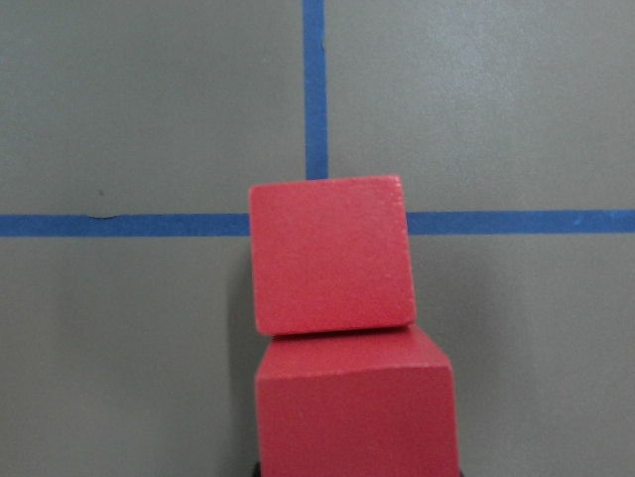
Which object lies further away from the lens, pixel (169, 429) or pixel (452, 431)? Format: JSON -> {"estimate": "pixel (169, 429)"}
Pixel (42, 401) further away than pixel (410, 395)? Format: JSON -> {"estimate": true}
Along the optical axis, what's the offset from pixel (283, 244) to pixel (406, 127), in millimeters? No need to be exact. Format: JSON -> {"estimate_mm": 53}
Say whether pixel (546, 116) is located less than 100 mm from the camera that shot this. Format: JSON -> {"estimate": false}
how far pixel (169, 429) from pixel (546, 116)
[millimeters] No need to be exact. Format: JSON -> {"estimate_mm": 211}
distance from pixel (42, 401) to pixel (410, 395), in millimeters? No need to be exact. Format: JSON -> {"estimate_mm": 164}
